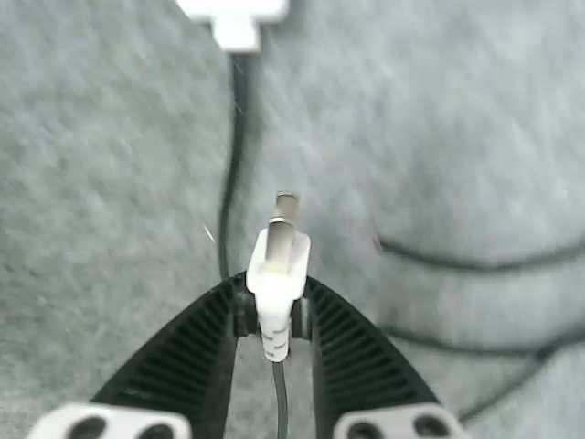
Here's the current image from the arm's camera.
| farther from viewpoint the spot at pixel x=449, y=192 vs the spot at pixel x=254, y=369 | The spot at pixel x=254, y=369. |
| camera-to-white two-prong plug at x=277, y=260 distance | 4.5 inches. |
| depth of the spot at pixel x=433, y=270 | 7.1 inches. |
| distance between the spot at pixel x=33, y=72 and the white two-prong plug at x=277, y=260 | 3.6 inches. |
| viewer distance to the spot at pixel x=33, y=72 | 4.8 inches. |
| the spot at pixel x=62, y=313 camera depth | 6.3 inches. |
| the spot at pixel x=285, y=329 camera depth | 4.9 inches. |
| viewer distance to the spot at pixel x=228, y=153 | 5.6 inches. |
